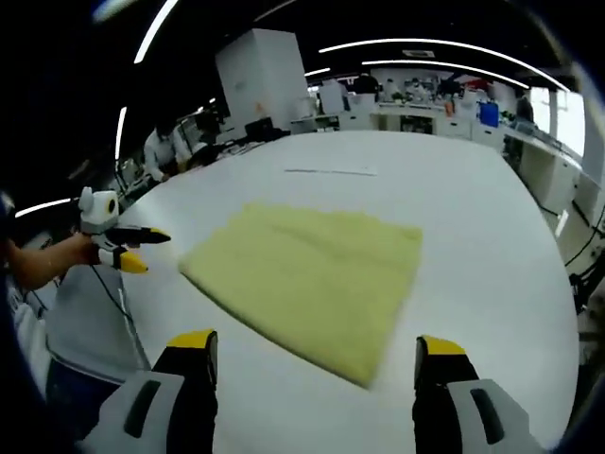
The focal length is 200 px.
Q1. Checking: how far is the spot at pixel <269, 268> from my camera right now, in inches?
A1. 11.0 in or so.

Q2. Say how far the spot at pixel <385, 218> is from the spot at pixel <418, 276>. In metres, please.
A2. It comes to 0.127 m.

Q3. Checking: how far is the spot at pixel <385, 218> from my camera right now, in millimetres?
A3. About 315 mm.

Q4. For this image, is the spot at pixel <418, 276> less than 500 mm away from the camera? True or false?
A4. True.

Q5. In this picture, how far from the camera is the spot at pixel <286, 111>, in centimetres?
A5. It's roughly 246.2 cm from the lens.

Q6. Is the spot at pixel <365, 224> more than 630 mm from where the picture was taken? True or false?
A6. False.

